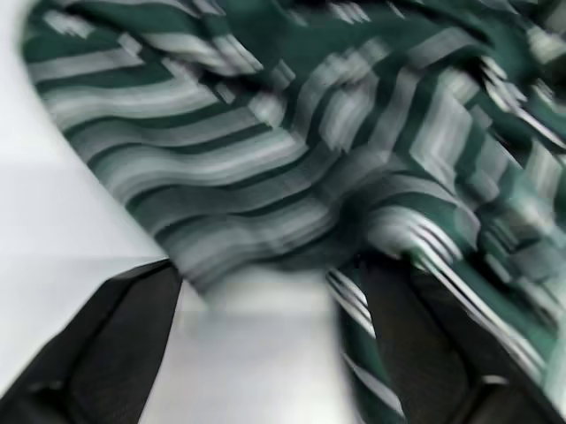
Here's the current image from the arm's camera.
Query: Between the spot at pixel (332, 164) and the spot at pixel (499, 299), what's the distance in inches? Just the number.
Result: 3.5
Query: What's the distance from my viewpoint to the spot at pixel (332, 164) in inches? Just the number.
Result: 4.7
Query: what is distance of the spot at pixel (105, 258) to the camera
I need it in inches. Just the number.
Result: 4.2
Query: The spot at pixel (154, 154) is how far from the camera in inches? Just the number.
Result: 4.6
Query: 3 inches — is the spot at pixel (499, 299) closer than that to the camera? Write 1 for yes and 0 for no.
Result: 0
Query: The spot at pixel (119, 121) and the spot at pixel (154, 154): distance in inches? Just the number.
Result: 0.8
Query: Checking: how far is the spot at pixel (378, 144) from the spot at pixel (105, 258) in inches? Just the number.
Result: 4.9
